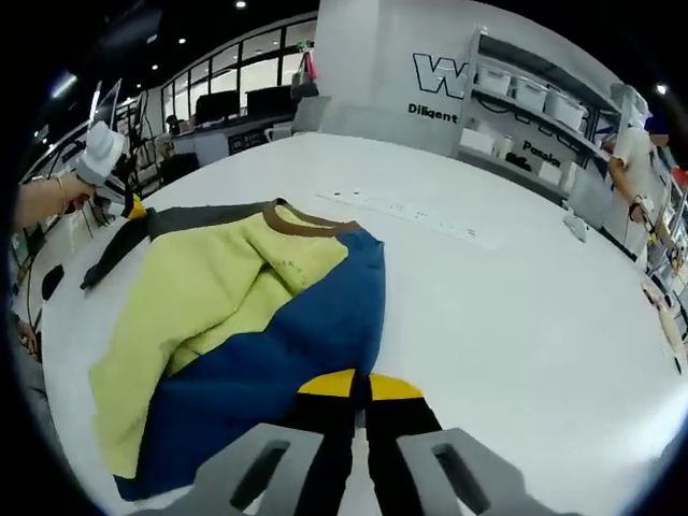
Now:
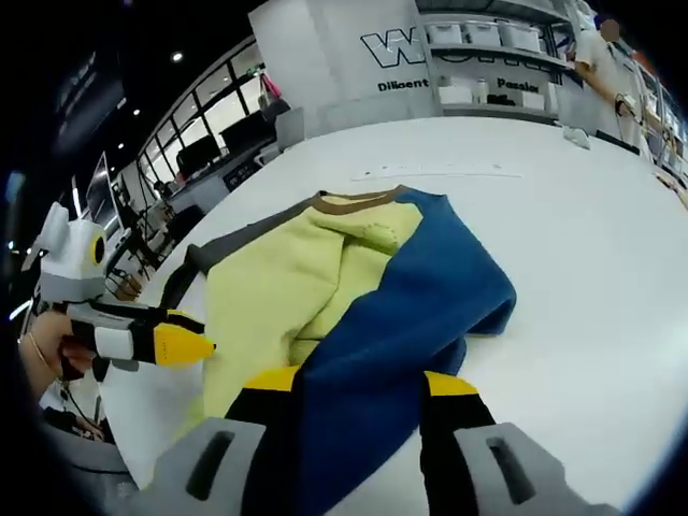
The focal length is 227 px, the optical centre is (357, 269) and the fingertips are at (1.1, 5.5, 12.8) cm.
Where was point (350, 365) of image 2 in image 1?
[208, 393]
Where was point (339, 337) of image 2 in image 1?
[210, 362]
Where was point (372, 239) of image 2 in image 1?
[282, 275]
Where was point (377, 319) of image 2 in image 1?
[245, 360]
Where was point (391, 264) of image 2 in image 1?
[283, 310]
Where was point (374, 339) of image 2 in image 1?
[236, 377]
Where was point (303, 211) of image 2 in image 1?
[252, 215]
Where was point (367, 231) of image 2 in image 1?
[280, 267]
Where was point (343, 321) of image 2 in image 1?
[219, 349]
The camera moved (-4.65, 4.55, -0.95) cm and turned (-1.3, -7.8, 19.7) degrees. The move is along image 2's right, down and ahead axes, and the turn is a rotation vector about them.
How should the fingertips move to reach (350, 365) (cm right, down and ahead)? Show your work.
Match in image 1: (208, 393)
Lens distortion: too large to triangulate
Estimated depth: about 12.0 cm
Right of the camera: about -0.4 cm
Down from the camera: about 5.4 cm
Offset = (right, down, depth) - fingertips = (-0.4, 5.4, 12.0) - (1.1, 5.5, 12.8) = (-1.5, -0.1, -0.8) cm
Between the fingers? yes
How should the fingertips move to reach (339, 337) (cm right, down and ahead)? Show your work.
Match in image 1: (210, 362)
Lens distortion: too large to triangulate
Estimated depth: about 14.6 cm
Right of the camera = (x - centre x) * depth / focal length = (339 - 357) * 14.6 / 227 = -1.2 cm
Down from the camera = (y - centre y) * depth / focal length = (337 - 269) * 14.6 / 227 = 4.4 cm
Offset = (right, down, depth) - fingertips = (-1.2, 4.4, 14.6) - (1.1, 5.5, 12.8) = (-2.3, -1.1, 1.8) cm
Between the fingers? no
